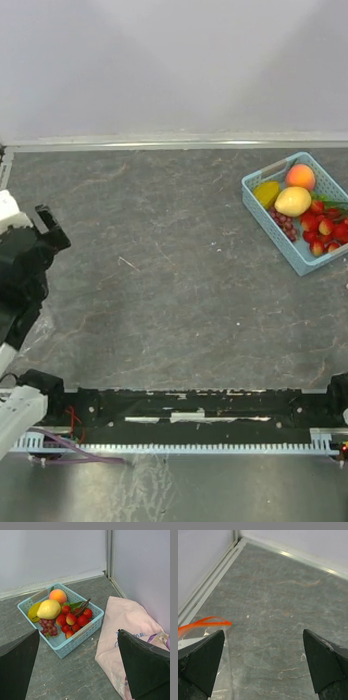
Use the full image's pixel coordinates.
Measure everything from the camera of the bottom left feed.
Give me the depth of the basket seen at (90,627). No need to be exact. Don't use digits. Forty-seven centimetres
What distance separates the strawberries seen at (72,620) from the camera? No need to be exact. Don't use digits. Forty-seven centimetres
Need depth of the spot at pixel (21,580) from the camera. No need to be exact. Don't use digits. Seventy-three centimetres
Estimate the true distance between the strawberries seen at (72,620) and the basket seen at (90,627). No need to be exact. Don't use digits. Seven centimetres
Need depth of the spot at pixel (37,593) from the camera. No need to be exact. Don't use digits. Fifty-eight centimetres
Estimate the distance from the camera to the spot at pixel (13,672). No need to be exact. Don't use digits. Nine centimetres
